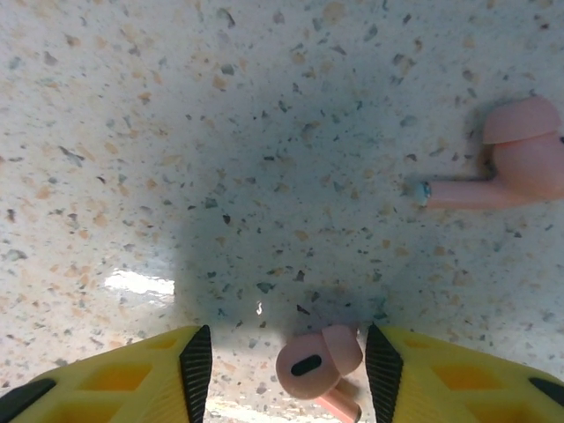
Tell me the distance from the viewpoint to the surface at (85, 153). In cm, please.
8.6
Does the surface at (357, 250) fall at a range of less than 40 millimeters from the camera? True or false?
false
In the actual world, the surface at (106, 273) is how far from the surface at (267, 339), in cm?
4.9
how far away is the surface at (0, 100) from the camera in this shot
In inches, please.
3.3
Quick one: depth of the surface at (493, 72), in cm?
7.3
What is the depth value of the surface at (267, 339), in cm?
9.7
